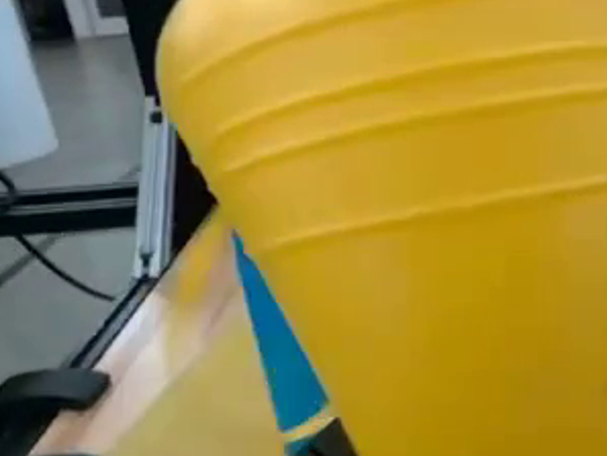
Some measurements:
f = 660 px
Operator: Length of the straight line joining the point at [352, 438] and the yellow bottle at [460, 217] in centimetres? Round it.
Robot: 3 centimetres.
Operator: I want to know how far the yellow bottle at [460, 217] is from the camera. Give it in centimetres. Round it.
Robot: 6 centimetres.
Operator: How far does the camera sit from the point at [180, 391] in centimetres? Round it.
Robot: 28 centimetres.
Operator: Depth estimate for the point at [270, 344], please. Give it in centimetres. Round it.
Robot: 21 centimetres.
Operator: Depth ordering question: the point at [352, 438] in front of the point at [62, 228] relative to the camera?
Robot: Yep.
Operator: Is the point at [411, 367] out past 13 centimetres from the camera?
Robot: Nope.
